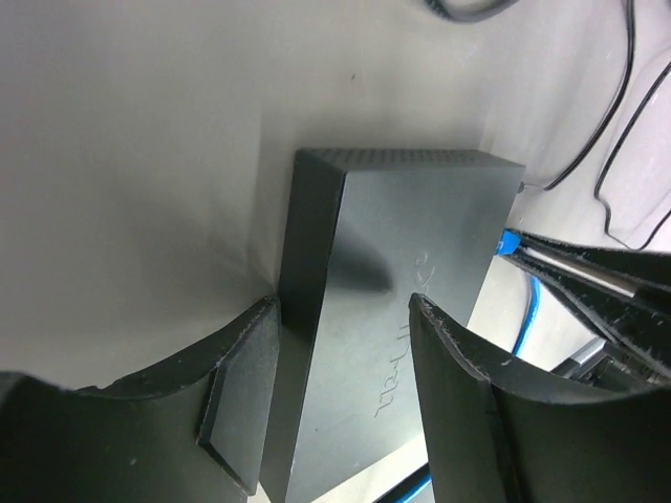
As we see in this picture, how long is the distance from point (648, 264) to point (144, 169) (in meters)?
0.20

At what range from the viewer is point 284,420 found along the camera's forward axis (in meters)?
0.16

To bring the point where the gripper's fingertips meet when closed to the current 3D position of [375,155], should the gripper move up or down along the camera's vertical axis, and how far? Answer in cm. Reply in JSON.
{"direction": "up", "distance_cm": 5.1}

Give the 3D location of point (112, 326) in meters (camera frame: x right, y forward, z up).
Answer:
(-0.065, 0.116, -0.021)

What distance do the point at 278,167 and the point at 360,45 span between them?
0.04m

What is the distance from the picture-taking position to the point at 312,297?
130 millimetres

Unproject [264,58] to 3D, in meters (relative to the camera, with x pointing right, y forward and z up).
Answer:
(-0.020, 0.108, 0.051)

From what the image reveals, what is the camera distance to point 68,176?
9.3 cm

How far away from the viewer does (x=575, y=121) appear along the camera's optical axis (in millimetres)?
233

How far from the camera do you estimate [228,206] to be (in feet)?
0.40

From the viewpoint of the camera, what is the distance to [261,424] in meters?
0.12

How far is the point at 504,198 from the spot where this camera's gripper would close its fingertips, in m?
0.08

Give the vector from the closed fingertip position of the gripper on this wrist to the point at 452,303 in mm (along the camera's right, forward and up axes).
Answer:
(49, 33, -4)

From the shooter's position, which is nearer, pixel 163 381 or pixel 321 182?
pixel 163 381

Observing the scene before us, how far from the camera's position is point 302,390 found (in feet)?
0.47

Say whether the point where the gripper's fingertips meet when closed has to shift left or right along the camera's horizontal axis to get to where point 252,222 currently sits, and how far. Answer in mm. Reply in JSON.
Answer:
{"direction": "left", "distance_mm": 29}

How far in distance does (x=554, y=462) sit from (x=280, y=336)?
0.11 meters

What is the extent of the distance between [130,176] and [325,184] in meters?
0.05

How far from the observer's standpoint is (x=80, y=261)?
0.10 metres

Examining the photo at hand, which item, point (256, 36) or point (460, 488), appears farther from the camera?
point (256, 36)

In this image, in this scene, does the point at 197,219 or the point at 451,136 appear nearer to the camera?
the point at 197,219

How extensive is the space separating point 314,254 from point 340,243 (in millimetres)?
10

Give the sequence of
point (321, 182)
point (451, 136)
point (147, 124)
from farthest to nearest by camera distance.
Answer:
point (451, 136) > point (321, 182) > point (147, 124)

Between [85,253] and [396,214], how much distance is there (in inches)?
3.46

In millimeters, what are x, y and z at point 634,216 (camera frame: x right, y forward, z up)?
(289, 399, 35)

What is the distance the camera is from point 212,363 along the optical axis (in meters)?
0.09

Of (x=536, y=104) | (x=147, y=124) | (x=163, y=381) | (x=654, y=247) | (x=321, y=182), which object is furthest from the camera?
(x=654, y=247)
